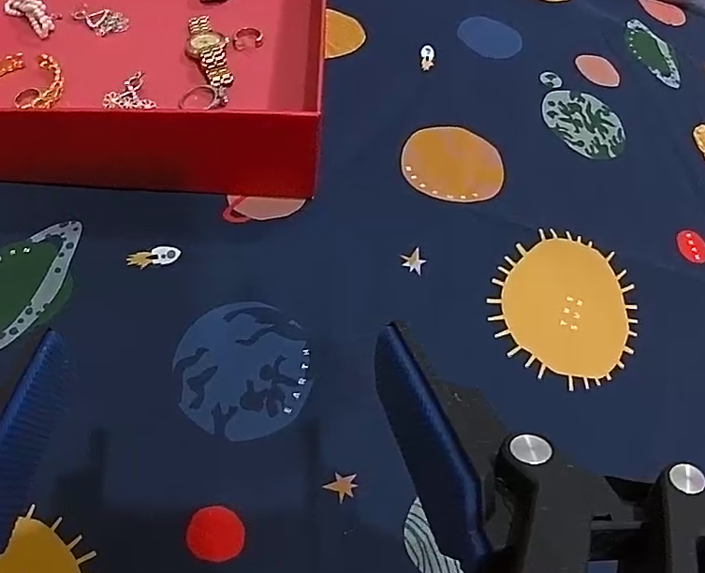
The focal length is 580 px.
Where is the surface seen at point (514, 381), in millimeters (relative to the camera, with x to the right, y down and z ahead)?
(63, 38, 218)

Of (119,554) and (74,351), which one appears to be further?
(74,351)

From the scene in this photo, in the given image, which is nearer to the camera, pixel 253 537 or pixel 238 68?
pixel 253 537

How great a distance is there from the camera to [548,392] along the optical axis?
8.54 inches

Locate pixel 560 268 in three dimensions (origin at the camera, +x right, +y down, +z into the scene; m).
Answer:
(0.092, -0.005, 0.245)

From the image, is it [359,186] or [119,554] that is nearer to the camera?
[119,554]

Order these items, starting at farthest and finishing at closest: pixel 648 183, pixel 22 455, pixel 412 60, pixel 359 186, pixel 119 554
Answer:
pixel 412 60 > pixel 648 183 > pixel 359 186 > pixel 119 554 > pixel 22 455

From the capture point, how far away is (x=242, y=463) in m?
0.194

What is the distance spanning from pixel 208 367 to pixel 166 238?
61 mm

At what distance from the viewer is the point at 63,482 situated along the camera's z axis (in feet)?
0.591

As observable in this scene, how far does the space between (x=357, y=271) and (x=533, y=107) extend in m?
0.146

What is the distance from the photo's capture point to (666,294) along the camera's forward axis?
24.4 cm

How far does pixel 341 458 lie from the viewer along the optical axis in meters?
0.199

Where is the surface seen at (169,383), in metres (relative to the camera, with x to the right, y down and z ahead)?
(-0.065, 0.037, 0.205)

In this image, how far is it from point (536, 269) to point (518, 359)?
1.71 inches

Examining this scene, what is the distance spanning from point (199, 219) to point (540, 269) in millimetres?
148

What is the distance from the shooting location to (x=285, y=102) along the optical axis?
280 mm

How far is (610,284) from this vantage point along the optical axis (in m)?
0.244

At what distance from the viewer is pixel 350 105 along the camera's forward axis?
0.930ft

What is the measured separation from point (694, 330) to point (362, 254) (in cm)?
16.1

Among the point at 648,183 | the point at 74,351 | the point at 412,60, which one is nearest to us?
the point at 74,351

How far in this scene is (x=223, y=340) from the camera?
21.5 cm

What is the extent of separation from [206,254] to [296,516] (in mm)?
111
